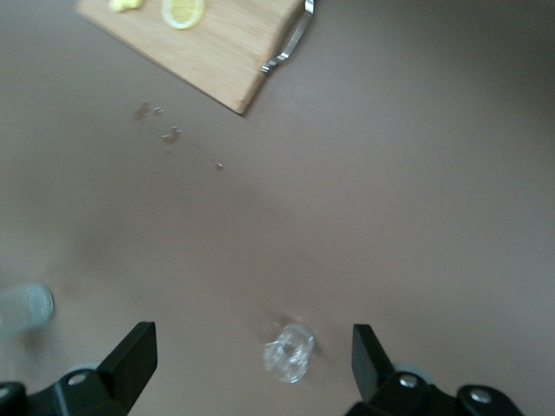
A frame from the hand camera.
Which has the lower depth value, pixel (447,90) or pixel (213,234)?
Pixel (447,90).
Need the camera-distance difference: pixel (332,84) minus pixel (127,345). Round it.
Approx. 28 centimetres.
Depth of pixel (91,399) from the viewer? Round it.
Approx. 9 centimetres.
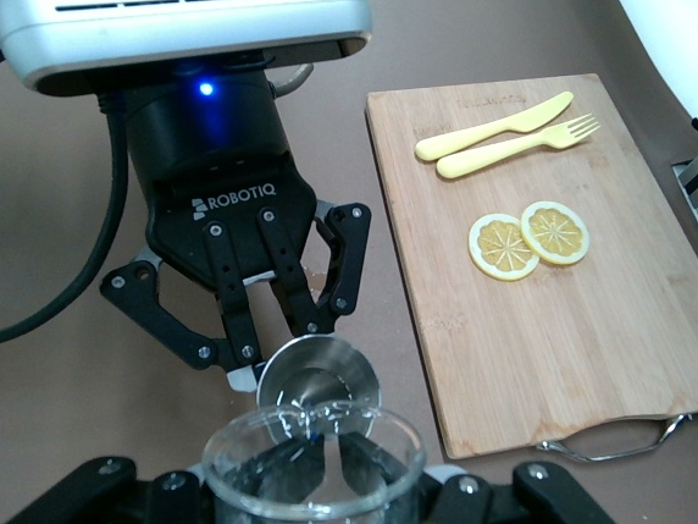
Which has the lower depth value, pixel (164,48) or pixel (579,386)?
Pixel (164,48).
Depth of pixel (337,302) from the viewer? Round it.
Approx. 24 centimetres.
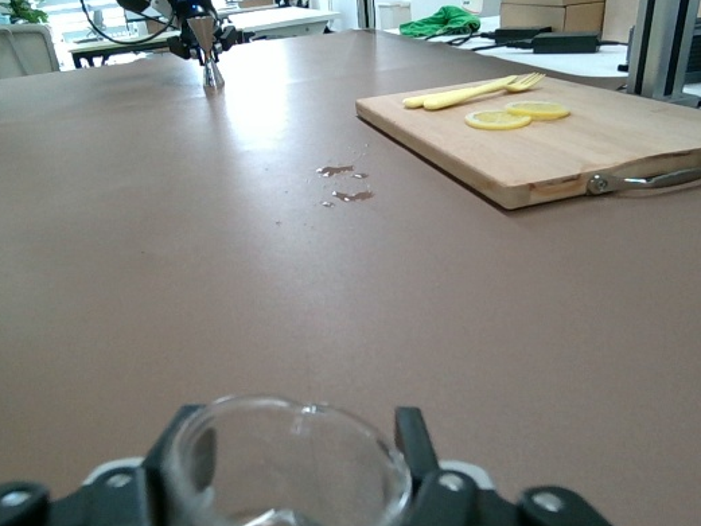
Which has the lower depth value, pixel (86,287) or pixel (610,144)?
Pixel (86,287).
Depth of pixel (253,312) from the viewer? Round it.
Approx. 27 centimetres.
